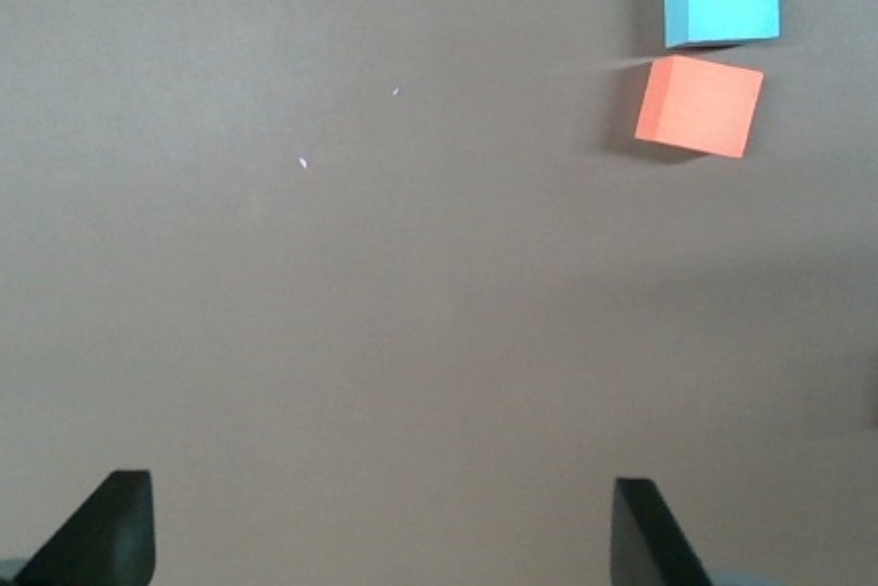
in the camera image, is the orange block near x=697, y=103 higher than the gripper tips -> yes
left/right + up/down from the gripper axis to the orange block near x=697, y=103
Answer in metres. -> right 0.192, up 0.111
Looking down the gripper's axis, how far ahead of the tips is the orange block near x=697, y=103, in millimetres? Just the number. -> 383
